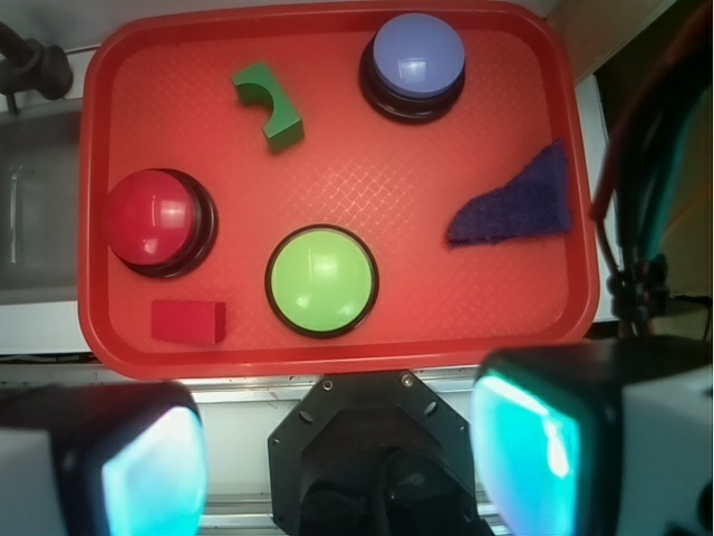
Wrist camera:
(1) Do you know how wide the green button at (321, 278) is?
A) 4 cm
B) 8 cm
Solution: B
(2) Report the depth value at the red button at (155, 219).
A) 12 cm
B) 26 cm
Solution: B
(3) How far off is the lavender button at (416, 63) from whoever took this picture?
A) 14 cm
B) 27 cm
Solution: B
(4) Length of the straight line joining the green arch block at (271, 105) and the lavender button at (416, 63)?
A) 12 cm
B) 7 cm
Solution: A
